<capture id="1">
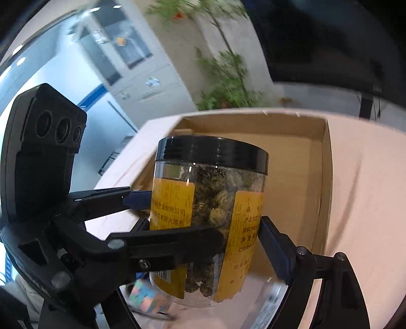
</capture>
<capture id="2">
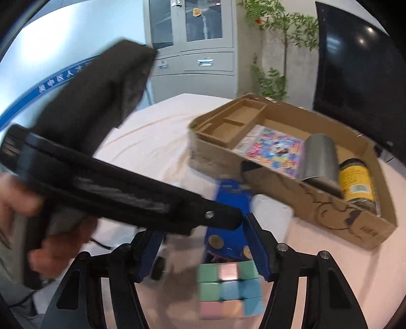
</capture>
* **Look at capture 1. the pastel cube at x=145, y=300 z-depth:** 21.8 centimeters
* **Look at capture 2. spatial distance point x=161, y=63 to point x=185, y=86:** 29.9 centimeters
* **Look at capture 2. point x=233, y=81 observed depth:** 70.1 centimeters
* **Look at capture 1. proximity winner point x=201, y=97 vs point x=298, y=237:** Point x=298, y=237
